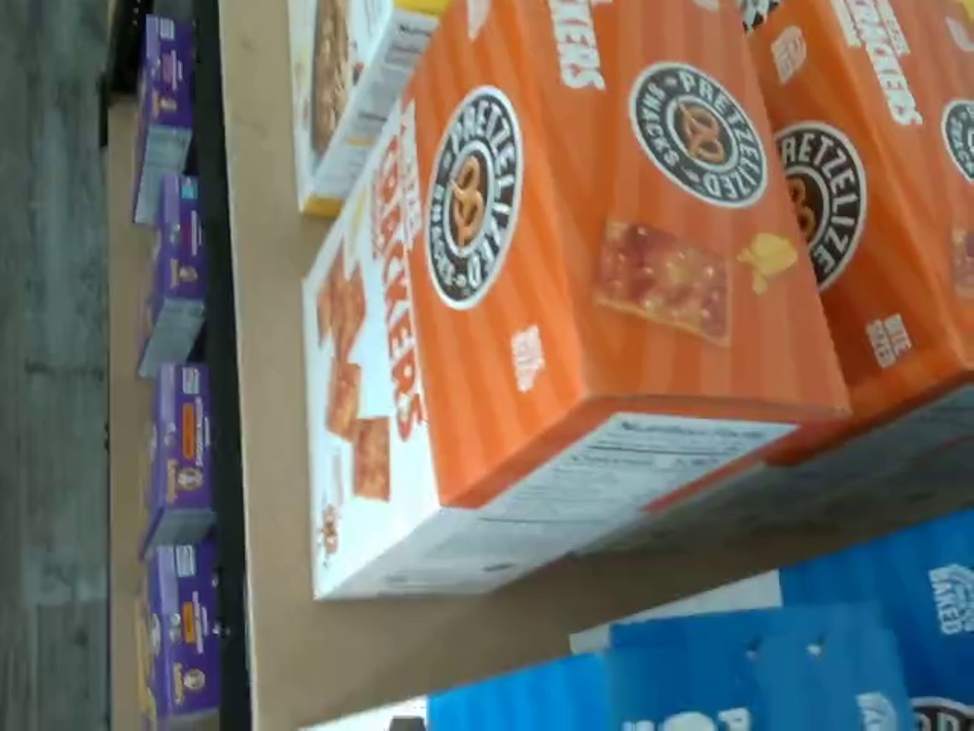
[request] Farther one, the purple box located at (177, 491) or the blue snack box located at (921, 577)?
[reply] The purple box
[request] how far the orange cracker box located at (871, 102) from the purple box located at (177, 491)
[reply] 0.669 metres
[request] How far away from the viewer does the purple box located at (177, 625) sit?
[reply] 0.749 metres
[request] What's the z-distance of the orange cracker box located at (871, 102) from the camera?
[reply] 0.267 metres
